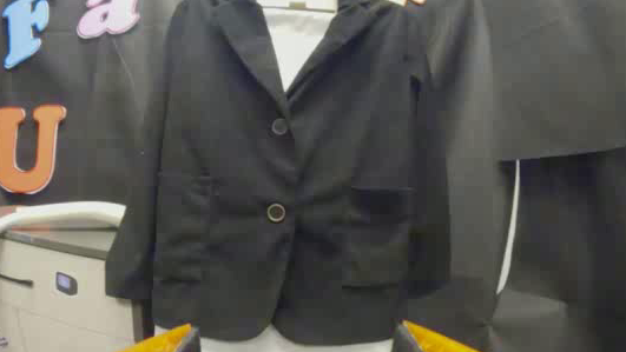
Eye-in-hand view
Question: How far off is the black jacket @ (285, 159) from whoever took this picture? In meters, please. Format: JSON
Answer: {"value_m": 0.503}

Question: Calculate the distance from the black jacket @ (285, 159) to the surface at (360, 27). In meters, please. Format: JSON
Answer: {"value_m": 0.262}

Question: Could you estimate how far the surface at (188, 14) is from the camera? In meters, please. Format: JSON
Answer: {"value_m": 0.565}

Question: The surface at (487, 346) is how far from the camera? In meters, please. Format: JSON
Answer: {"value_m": 0.918}

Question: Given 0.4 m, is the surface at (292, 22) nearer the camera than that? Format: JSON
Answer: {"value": false}

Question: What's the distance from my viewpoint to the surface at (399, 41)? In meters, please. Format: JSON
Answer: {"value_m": 0.559}

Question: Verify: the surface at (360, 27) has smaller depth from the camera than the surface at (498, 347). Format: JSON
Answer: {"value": true}

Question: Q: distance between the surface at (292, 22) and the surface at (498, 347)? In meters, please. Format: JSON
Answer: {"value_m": 1.056}

